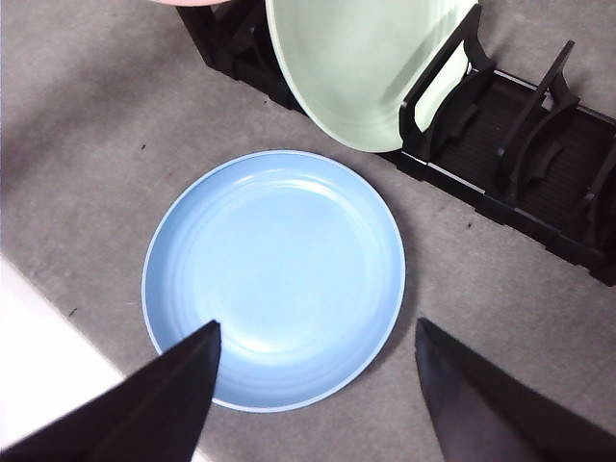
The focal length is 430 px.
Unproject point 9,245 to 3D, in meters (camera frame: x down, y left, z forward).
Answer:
(0.015, 0.277, 0.394)

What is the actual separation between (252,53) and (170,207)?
0.165 metres

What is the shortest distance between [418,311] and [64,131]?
0.376 metres

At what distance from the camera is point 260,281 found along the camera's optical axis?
341 millimetres

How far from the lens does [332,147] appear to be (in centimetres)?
38.1

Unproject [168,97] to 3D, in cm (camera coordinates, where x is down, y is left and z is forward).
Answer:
(-12.9, 14.3, 42.6)

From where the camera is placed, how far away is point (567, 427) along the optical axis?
70 millimetres

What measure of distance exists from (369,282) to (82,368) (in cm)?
23.5

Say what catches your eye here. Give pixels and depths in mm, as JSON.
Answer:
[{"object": "green plate", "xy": [358, 67], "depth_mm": 334}, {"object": "blue plate", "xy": [274, 273], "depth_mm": 342}]

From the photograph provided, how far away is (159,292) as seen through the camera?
1.107 feet

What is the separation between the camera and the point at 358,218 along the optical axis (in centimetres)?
34.2

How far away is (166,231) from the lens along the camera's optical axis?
34.8 cm

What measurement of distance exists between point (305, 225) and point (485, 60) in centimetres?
20.0

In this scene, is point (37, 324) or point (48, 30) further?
point (48, 30)

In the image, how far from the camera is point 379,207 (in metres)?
0.326

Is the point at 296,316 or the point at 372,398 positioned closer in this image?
the point at 372,398

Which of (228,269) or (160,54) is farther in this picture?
(160,54)

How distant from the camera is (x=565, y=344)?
0.301m
